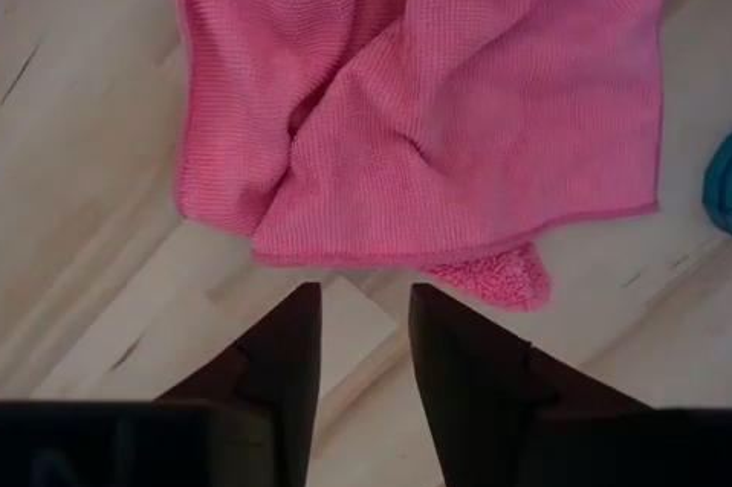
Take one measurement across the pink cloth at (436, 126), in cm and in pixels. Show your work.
Real size ≈ 20.8 cm
Edge pixels: (186, 124), (659, 128)
Size in the image = √((659 - 186)² + (128 - 124)²) = 473 px
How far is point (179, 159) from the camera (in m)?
0.198
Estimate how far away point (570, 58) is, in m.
0.198
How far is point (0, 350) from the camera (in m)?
0.238
